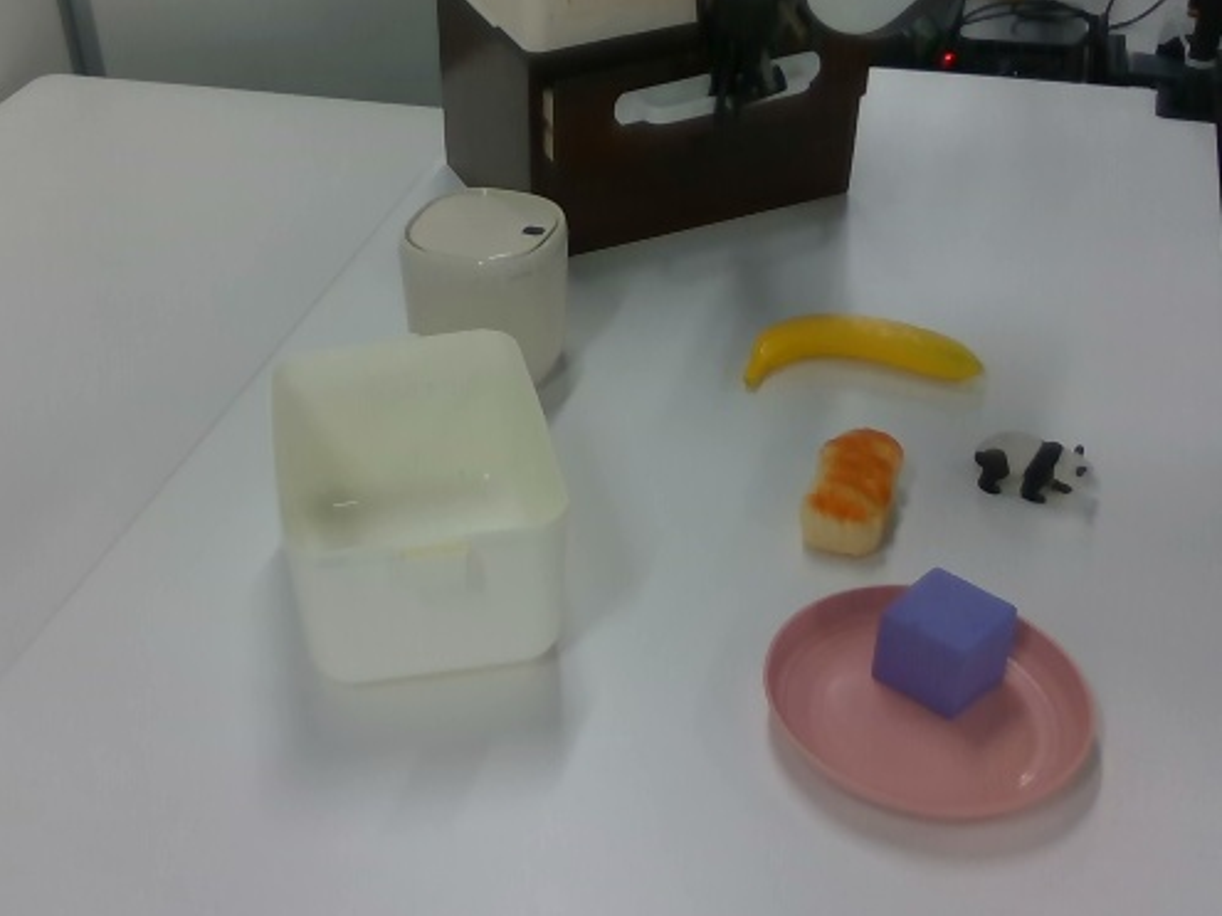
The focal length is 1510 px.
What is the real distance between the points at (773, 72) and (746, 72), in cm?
6.3
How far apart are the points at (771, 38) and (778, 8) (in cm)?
3.4
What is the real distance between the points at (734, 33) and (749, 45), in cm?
1.8
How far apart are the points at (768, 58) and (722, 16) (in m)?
0.06
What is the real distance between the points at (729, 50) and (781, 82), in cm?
5.6
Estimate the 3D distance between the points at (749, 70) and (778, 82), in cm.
6.0
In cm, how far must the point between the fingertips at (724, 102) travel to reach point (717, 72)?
3.8
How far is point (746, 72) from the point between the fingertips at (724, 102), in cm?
5.1
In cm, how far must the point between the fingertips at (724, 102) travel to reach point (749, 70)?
5.6
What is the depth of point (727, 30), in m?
1.29
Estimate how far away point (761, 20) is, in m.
1.23
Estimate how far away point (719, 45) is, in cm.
130.9
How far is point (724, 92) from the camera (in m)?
1.34
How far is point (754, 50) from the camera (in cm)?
125.8
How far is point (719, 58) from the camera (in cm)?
132.5
